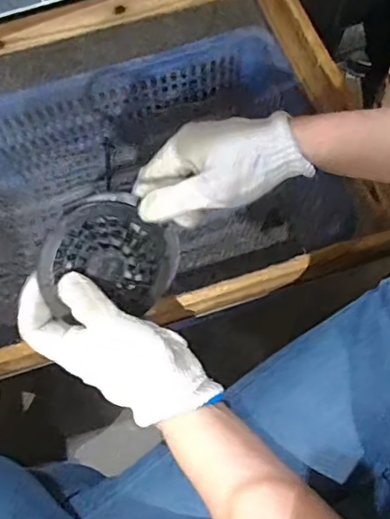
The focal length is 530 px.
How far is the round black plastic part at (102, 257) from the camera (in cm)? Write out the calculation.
Edge pixels: (39, 256), (179, 256)
Physical size ≈ 10.8 cm
Size in pixels = 179 - 39 = 140 px
Distance = focal length × physical size / size in pixels = 530 × 10.8 / 140 = 40.9 cm
